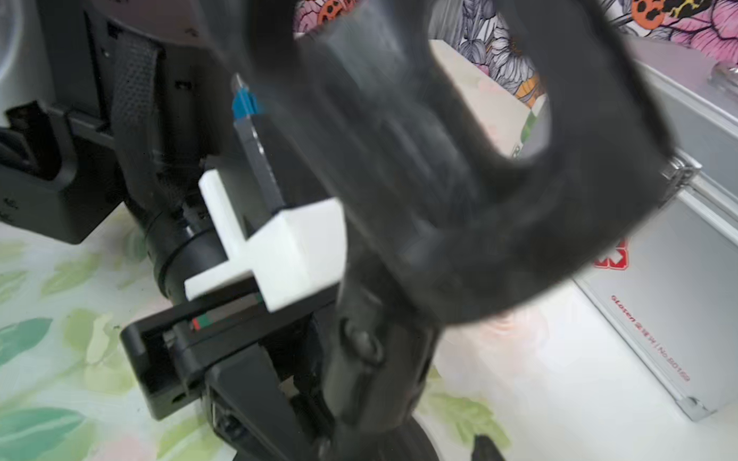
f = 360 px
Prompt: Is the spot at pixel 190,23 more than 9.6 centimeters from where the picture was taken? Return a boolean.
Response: True

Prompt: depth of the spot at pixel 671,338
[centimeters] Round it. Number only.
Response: 24

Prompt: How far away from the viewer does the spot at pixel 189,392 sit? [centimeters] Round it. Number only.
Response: 14

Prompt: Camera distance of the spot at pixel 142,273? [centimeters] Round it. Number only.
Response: 26

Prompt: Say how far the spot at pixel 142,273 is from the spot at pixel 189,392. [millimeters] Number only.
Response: 141

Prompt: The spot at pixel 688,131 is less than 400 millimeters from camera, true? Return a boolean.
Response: True

